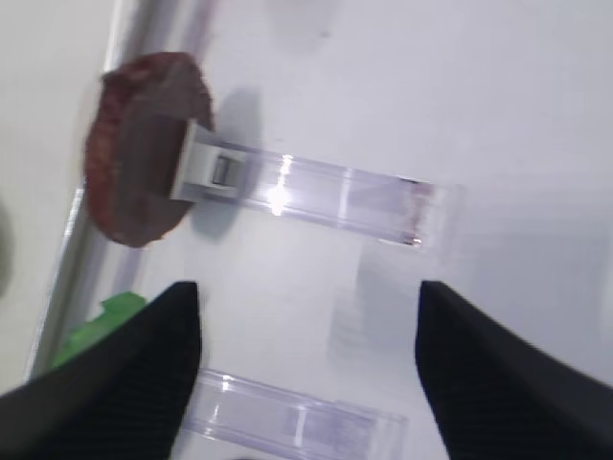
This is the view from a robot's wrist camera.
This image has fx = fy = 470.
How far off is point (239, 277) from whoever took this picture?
Roughly 262 mm from the viewpoint.
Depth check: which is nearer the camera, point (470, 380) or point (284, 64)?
It's point (470, 380).
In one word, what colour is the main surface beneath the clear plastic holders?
White
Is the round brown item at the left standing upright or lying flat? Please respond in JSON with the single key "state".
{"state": "upright"}
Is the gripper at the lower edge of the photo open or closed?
The gripper is open.
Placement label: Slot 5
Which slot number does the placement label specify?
The label specifies slot 5.
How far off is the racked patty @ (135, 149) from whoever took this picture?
The depth is 191 mm.
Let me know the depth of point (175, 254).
That's 269 mm.
